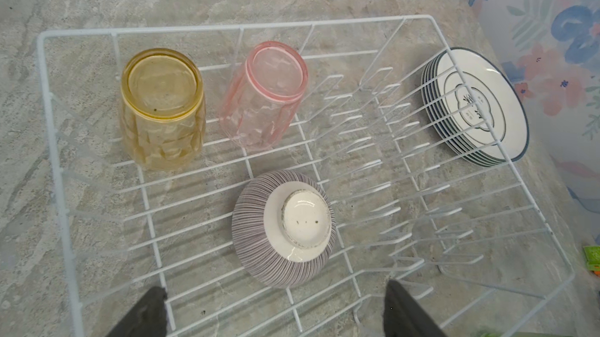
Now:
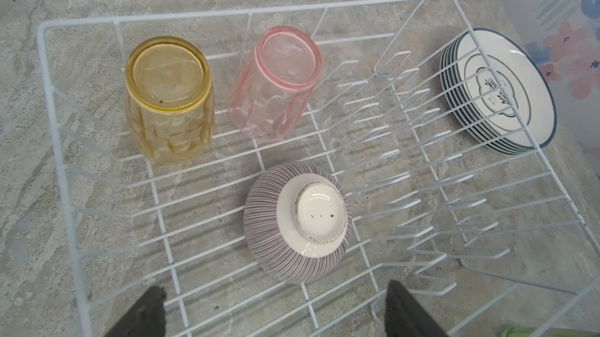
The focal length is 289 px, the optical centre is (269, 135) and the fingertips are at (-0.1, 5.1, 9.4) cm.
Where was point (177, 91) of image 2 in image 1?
[170, 100]
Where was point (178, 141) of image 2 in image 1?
[169, 148]
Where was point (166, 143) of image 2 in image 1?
[159, 150]
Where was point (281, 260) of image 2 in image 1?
[267, 265]
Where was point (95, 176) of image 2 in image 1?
[87, 180]
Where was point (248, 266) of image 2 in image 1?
[235, 271]
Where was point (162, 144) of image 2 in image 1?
[154, 150]
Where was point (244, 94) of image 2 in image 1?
[235, 104]
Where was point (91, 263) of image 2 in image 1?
[80, 267]
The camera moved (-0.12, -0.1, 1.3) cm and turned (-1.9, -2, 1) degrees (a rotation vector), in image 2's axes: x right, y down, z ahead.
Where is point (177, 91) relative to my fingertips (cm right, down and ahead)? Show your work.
Same point in image 1: (170, 100)
Lens distortion: small
With the camera's turn undone = (170, 100) rotated by (1.9, 2, -1) degrees = (180, 92)
Disparity in x = 180 - 177 = 3 px, too small to triangulate
Estimated depth ≈ 21.6 cm
Right of the camera ≈ -6.9 cm
Down from the camera ≈ -3.1 cm
Offset = (right, down, depth) - fingertips = (-6.9, -3.1, 21.6) - (-0.1, 5.1, 9.4) = (-6.8, -8.2, 12.2) cm
Is that point where the fingertips would close? no
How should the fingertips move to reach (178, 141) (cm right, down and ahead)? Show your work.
Same point in image 1: (169, 148)
Lens distortion: small
With the camera's turn undone = (169, 148) rotated by (1.9, 2, -1) degrees = (180, 140)
Disparity in x = 180 - 178 = 2 px, too small to triangulate
Estimated depth ≈ 24.4 cm
Right of the camera = (x - centre x) × depth / focal length = (178 - 269) × 24.4 / 289 = -7.7 cm
Down from the camera = (y - centre y) × depth / focal length = (141 - 135) × 24.4 / 289 = 0.5 cm
Offset = (right, down, depth) - fingertips = (-7.7, 0.5, 24.4) - (-0.1, 5.1, 9.4) = (-7.6, -4.6, 15.0) cm
Is that point where the fingertips would close? no
